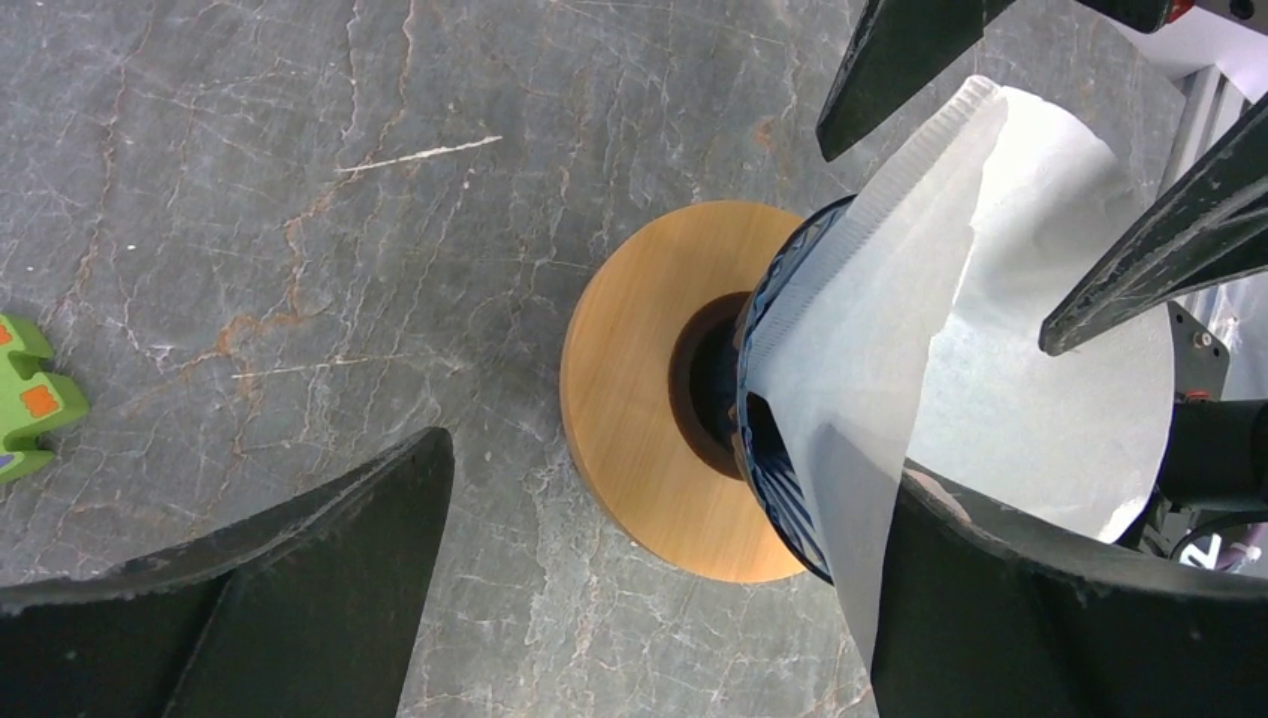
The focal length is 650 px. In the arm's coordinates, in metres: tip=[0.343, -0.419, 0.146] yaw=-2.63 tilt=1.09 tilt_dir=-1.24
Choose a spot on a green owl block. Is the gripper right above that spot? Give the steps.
Green owl block: at (41, 400)
Going straight down, the gripper lands at: (595, 448)
Error right in the picture ≈ -0.161 m
Error up in the picture ≈ 0.016 m
Picture right, in the arm's axes = (cos(yaw), sin(yaw)) = (cos(-2.63), sin(-2.63)) = (-0.872, -0.490)
Picture up, in the arm's axes = (-sin(yaw), cos(yaw)) = (0.490, -0.872)
Move = error right × picture right + error up × picture up = -0.161 × (-0.872, -0.490) + 0.016 × (0.490, -0.872) = (0.148, 0.065) m
New position = tip + move = (0.343, -0.419) + (0.148, 0.065) = (0.491, -0.354) m
Distance to move = √(0.148² + 0.065²) = 0.162 m
Lined up (within 0.02 m)? 0.162 ≥ 0.02, so no
